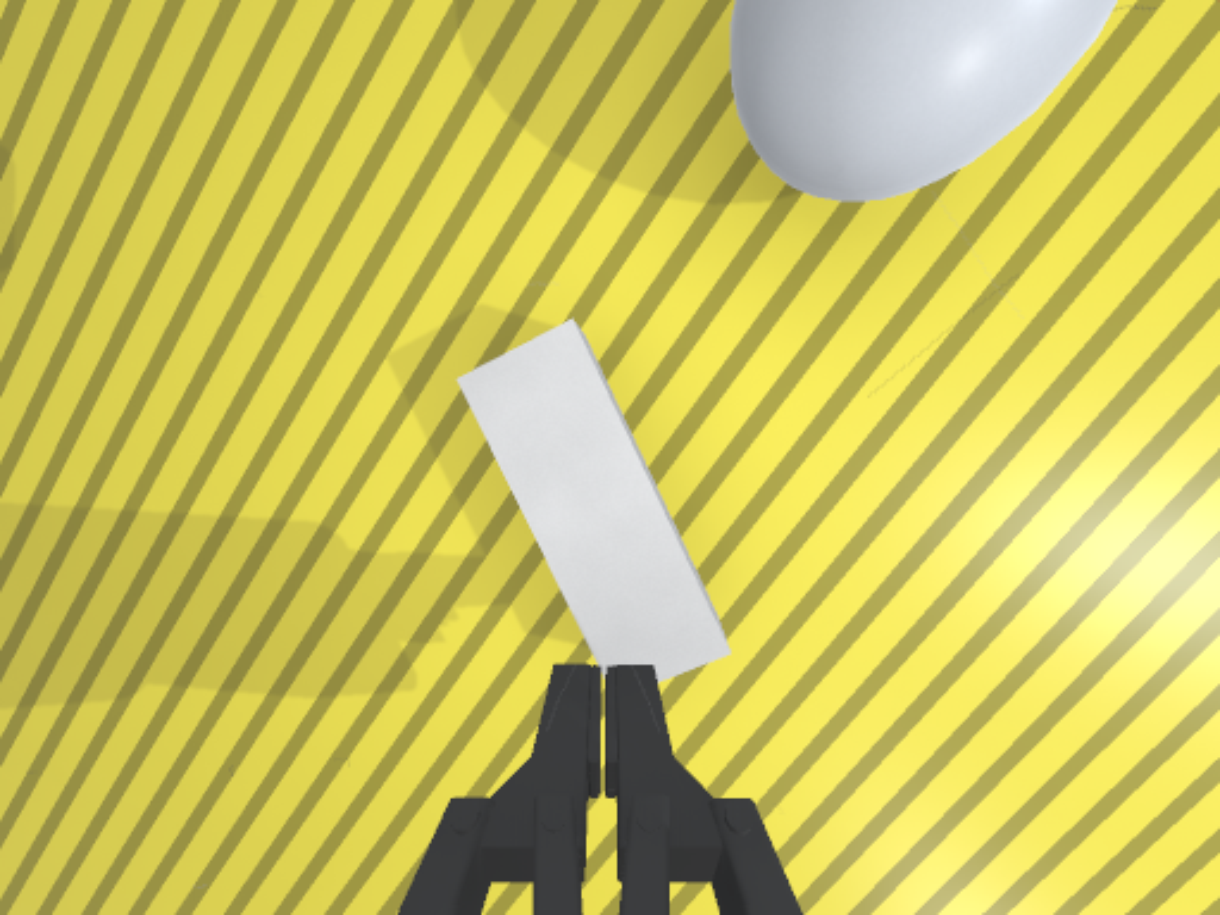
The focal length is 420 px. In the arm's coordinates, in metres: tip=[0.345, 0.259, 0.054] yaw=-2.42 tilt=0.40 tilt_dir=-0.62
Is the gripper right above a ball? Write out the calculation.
Ball: at (894, 84)
Spot straight below the gripper: (608, 652)
Gap right in the image ≈ 0.049 m
Gap up in the image ≈ 0.121 m
Image right, in the arm's axes = (cos(yaw), sin(yaw)) = (cos(-2.42), sin(-2.42)) = (-0.751, -0.661)
Image up, in the arm's axes = (-sin(yaw), cos(yaw)) = (0.661, -0.751)
Move = gap right × image right + gap up × image up = 0.049 × (-0.751, -0.661) + 0.121 × (0.661, -0.751) = (0.043, -0.123) m
Target = tip + move = (0.345, 0.259) + (0.043, -0.123) = (0.388, 0.136) m
Distance to move = √(0.043² + (-0.123)²) = 0.130 m
Lined up (within 0.02 m)? 0.130 ≥ 0.02, so no
